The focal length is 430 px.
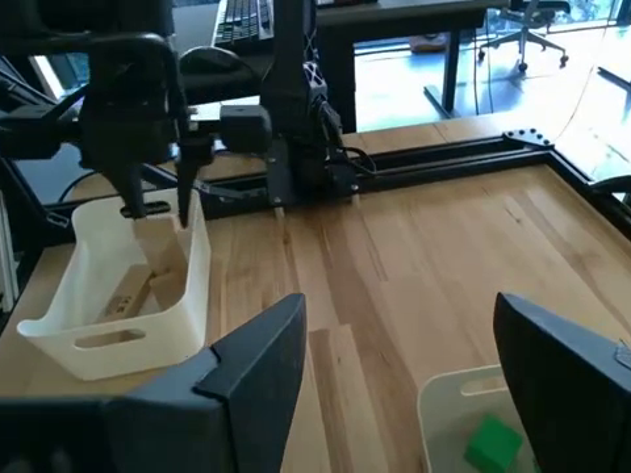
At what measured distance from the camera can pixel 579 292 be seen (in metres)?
0.436

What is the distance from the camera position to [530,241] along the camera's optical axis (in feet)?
1.656

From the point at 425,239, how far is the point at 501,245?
0.309ft

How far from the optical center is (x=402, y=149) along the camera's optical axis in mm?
696

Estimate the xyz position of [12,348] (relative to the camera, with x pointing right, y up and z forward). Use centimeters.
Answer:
(-30.3, -11.3, 46.4)

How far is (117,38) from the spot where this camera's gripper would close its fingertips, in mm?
261

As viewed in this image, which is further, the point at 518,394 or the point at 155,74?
the point at 155,74

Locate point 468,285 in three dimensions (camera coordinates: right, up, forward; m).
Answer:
(0.172, -0.055, 0.462)

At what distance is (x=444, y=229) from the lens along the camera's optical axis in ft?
1.768

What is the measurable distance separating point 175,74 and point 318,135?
0.273 metres

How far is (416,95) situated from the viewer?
293.9 centimetres

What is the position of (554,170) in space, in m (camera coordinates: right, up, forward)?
(0.365, 0.102, 0.614)

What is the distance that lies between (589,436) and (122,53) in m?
0.314

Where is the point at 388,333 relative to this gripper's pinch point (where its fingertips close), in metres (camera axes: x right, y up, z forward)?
(0.051, -0.079, 0.320)

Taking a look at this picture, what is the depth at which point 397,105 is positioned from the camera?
2832mm

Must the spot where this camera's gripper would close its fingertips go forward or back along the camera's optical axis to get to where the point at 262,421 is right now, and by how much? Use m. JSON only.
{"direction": "back", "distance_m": 0.033}

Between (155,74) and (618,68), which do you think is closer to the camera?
(155,74)

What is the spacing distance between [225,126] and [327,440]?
0.877 feet

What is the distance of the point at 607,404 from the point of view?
0.059 metres

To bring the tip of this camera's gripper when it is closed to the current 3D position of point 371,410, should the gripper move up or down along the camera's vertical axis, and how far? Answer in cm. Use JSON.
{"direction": "down", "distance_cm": 13.3}

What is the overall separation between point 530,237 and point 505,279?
0.288 ft

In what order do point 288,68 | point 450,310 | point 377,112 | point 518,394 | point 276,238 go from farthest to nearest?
point 377,112, point 276,238, point 288,68, point 450,310, point 518,394

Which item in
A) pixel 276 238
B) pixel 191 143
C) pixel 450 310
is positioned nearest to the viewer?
pixel 191 143

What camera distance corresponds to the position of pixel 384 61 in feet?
11.527

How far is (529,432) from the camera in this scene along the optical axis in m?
0.084

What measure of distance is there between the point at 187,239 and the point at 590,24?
14.530ft

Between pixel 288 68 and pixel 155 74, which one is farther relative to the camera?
pixel 288 68
